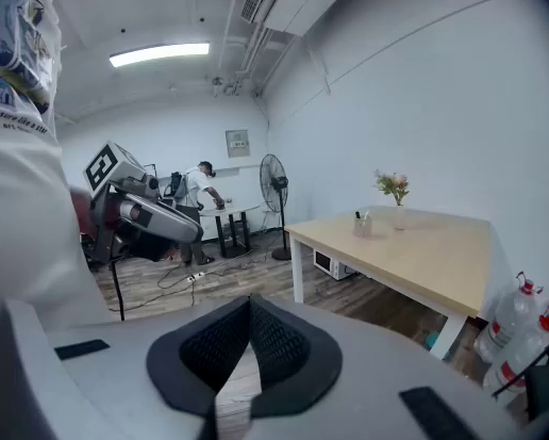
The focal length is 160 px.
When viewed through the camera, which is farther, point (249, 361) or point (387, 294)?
point (387, 294)

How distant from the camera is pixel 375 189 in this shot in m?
1.46

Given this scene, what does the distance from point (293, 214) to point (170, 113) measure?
314.2cm

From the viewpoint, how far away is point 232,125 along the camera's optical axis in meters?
2.91

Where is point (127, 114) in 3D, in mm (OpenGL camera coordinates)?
(-2808, 2090, -1990)

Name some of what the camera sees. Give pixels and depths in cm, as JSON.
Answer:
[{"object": "pen holder", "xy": [364, 225], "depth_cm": 70.5}]

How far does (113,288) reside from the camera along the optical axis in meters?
1.50

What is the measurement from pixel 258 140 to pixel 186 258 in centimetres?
270.4

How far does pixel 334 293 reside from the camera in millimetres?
1436

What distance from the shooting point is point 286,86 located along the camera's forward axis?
2.23 metres

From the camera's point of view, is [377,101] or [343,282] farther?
[343,282]

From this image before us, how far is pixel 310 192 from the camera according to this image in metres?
2.46

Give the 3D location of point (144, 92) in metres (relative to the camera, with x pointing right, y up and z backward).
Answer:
(-2.322, 2.392, -1.877)

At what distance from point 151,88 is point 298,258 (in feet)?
11.92

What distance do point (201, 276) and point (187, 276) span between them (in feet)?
0.68

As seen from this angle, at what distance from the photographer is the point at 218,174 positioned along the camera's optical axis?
9.918 feet

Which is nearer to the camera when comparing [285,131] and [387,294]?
[387,294]

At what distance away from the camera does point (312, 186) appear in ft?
7.80
